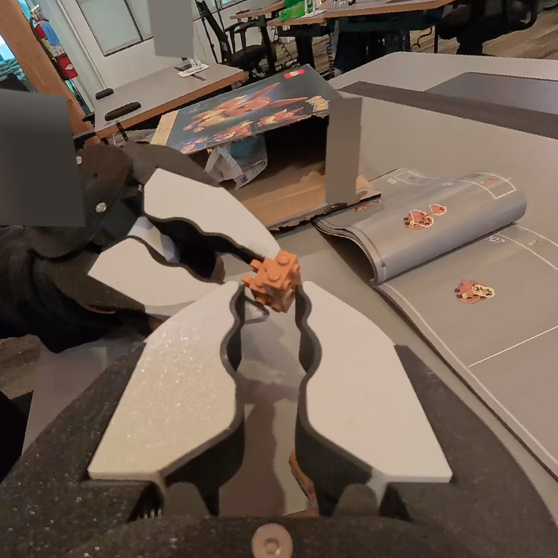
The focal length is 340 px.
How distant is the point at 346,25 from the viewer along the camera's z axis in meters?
2.765

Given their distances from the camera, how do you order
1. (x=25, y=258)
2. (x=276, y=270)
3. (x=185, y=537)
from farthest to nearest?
1. (x=25, y=258)
2. (x=276, y=270)
3. (x=185, y=537)

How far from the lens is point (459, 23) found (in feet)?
7.526

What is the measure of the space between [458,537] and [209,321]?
76mm

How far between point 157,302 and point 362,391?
107 millimetres

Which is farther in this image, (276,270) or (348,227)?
(348,227)

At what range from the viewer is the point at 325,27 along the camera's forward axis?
3.143 meters

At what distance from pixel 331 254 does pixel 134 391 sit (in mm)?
269

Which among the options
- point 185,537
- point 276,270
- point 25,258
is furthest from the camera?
point 25,258

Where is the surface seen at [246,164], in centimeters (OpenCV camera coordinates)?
(-4.6, -15.2, 48.5)

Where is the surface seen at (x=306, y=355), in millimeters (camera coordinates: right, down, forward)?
(8, 24, 101)

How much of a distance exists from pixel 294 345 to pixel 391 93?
1.774 ft

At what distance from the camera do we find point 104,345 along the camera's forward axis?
0.317 m

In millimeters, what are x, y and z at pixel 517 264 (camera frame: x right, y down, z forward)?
(170, -8, 251)

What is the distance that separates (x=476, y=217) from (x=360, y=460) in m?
0.257

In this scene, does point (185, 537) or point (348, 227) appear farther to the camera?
point (348, 227)

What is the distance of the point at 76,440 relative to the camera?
64mm

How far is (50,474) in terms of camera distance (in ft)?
0.189

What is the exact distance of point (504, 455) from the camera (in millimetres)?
65

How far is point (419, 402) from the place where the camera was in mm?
77

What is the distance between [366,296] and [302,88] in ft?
1.157

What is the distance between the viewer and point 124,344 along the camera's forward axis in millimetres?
310

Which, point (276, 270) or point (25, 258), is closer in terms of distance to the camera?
point (276, 270)
